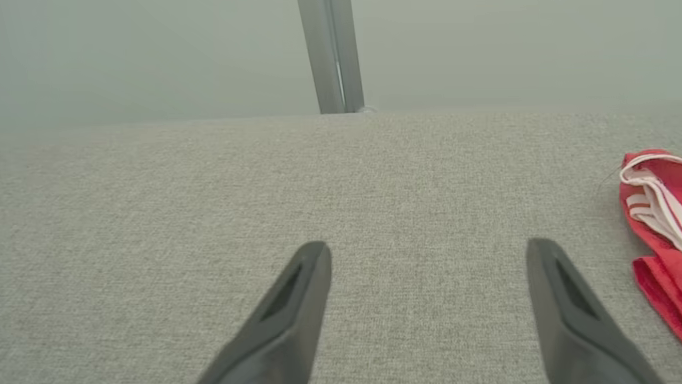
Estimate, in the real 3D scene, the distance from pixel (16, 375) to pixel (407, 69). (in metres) I get 0.624 metres.
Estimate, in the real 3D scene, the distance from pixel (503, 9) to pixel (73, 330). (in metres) I get 0.631 metres.
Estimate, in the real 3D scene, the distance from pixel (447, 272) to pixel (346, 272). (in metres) I get 0.052 metres.
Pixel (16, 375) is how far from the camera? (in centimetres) 23.8 centimetres or so.
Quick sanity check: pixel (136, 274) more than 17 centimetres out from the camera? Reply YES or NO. YES
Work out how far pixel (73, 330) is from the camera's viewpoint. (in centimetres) I'd say 25.5 centimetres.
